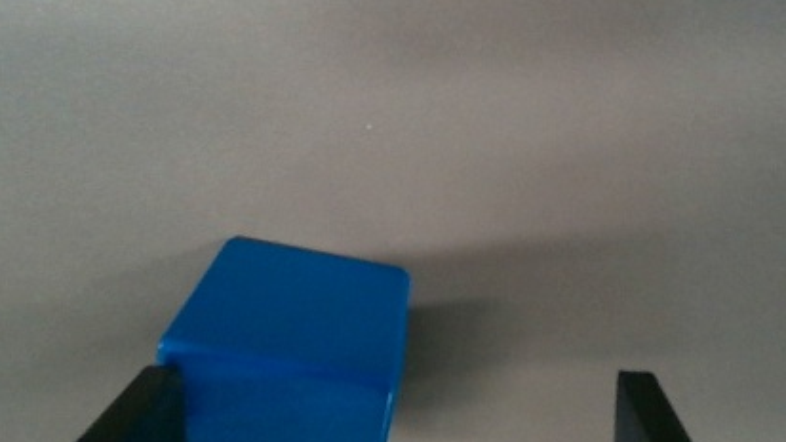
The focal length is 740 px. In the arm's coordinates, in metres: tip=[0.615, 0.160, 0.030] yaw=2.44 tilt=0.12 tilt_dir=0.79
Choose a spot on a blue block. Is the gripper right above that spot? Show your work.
Blue block: pixel (292, 397)
Where the gripper would land: (407, 389)
Offset right in the picture ≈ -0.023 m
Offset up in the picture ≈ 0.005 m
Picture right, in the arm's axes = (cos(yaw), sin(yaw)) = (cos(2.44), sin(2.44)) = (-0.764, 0.645)
Picture up, in the arm's axes = (-sin(yaw), cos(yaw)) = (-0.645, -0.764)
Move = offset right × picture right + offset up × picture up = -0.023 × (-0.764, 0.645) + 0.005 × (-0.645, -0.764) = (0.014, -0.019) m
Goal = tip + move = (0.615, 0.160) + (0.014, -0.019) = (0.629, 0.141) m
Distance to move = √(0.014² + (-0.019)²) = 0.024 m
Lined up (within 0.02 m)? 0.024 ≥ 0.02, so no
